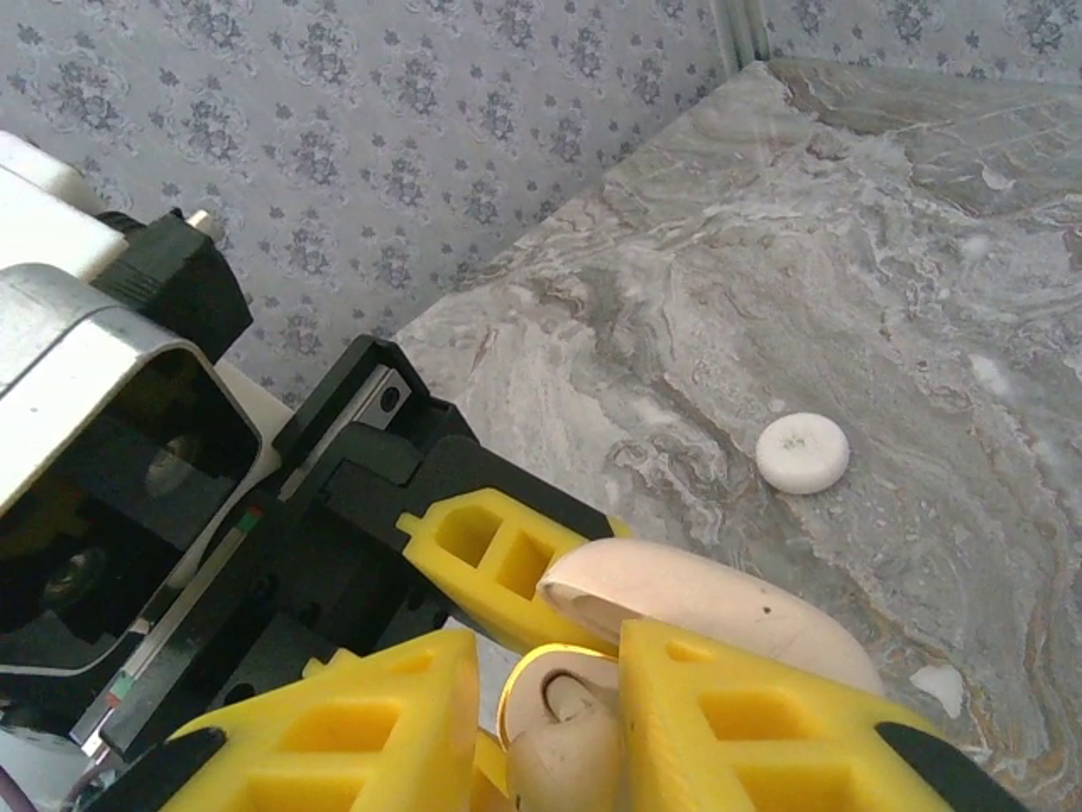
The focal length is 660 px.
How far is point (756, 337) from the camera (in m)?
0.455
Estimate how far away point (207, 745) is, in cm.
6.2
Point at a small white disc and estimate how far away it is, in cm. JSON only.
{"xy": [803, 454], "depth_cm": 35.9}
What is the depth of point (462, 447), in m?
0.130
